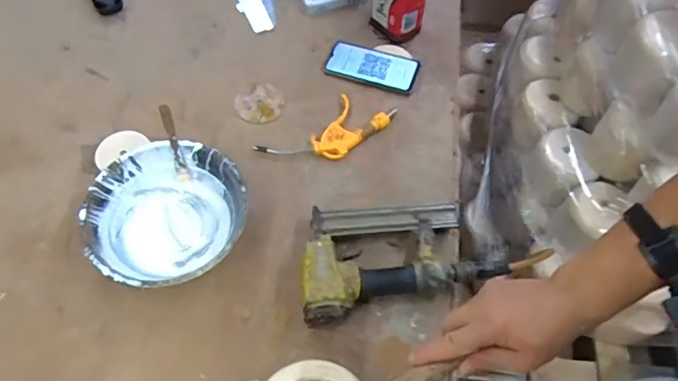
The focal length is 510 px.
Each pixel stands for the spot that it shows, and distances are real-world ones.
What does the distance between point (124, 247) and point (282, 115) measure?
1.029ft

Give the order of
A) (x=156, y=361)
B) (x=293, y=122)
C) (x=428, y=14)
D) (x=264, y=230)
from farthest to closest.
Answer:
(x=428, y=14) → (x=293, y=122) → (x=264, y=230) → (x=156, y=361)

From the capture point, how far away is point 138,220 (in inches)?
29.23

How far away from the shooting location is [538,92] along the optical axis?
1.081 meters

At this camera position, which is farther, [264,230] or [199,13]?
[199,13]

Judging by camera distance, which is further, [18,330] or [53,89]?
[53,89]

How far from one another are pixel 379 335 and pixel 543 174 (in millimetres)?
594

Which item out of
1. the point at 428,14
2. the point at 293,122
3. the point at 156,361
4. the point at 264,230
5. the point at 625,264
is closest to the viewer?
the point at 625,264

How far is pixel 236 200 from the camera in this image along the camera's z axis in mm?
708

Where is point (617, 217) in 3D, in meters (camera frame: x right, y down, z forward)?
(0.497, 0.048, 0.925)

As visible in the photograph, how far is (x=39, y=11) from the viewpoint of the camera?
2.959 ft

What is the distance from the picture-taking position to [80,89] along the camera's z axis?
0.819 m

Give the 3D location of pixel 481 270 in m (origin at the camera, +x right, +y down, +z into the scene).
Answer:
(0.190, 0.105, 0.685)

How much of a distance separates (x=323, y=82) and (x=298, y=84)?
4.4 cm

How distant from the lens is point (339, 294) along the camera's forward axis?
2.096ft

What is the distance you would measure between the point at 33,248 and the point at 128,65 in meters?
0.344

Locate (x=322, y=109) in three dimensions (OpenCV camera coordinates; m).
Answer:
(-0.027, -0.134, 0.849)

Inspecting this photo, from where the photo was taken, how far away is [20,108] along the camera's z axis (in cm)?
79.9

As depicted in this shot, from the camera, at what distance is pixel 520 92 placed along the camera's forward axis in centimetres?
113.1

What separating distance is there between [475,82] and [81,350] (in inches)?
43.63

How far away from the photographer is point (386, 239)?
2.349 feet

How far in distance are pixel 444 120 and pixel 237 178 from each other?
0.355m
